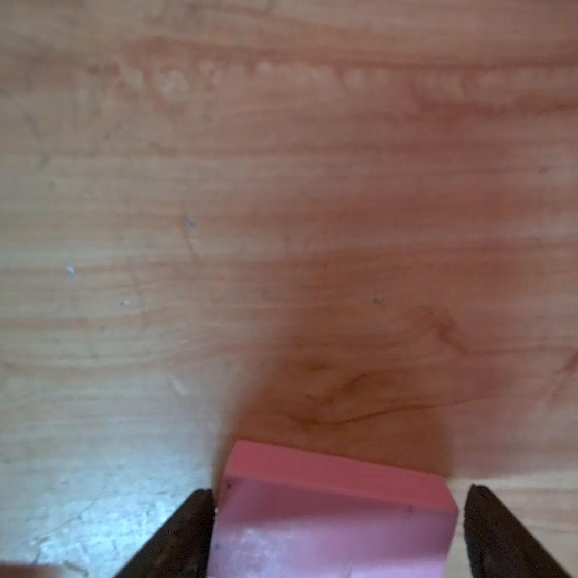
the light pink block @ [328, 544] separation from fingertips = 1.0 cm
